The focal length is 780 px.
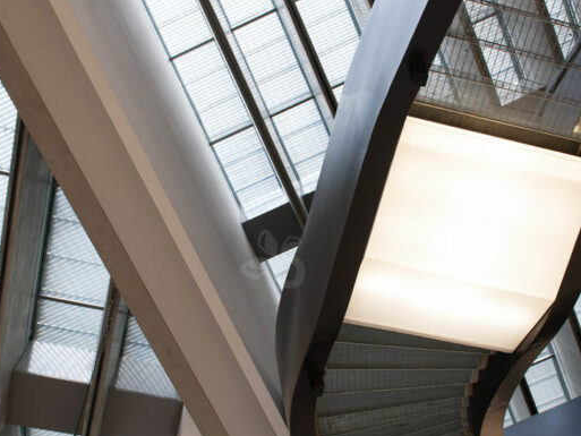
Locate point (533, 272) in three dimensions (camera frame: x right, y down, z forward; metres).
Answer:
(1.31, 0.30, 4.20)

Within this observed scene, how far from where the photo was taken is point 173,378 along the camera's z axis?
5549 millimetres

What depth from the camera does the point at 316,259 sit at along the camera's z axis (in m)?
4.13

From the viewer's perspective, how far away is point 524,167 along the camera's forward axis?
3.84 meters

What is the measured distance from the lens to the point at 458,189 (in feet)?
12.8

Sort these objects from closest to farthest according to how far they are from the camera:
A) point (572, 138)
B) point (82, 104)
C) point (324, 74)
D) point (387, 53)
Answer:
1. point (387, 53)
2. point (572, 138)
3. point (82, 104)
4. point (324, 74)

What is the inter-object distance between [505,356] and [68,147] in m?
3.00

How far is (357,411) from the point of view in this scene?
18.1ft

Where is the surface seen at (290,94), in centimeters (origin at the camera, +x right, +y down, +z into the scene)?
(0, -118, 750)

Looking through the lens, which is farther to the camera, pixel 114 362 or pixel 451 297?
pixel 114 362

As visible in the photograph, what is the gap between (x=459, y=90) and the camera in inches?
143

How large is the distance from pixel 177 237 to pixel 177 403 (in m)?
3.38

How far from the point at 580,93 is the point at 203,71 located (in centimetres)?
440

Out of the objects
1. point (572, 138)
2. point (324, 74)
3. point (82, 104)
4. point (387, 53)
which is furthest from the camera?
point (324, 74)

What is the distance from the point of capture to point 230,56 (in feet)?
21.8

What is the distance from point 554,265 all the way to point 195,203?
2542 mm

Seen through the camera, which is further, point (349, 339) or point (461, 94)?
point (349, 339)

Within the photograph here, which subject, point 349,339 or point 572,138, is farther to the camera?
point 349,339

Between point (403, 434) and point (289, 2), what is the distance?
359 cm

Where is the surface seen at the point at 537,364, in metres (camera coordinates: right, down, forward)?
(3.27, 1.94, 10.26)

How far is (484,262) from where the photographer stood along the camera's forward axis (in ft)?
13.6

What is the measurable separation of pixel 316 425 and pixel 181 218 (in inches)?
67.3

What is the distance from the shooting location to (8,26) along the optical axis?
4250 mm
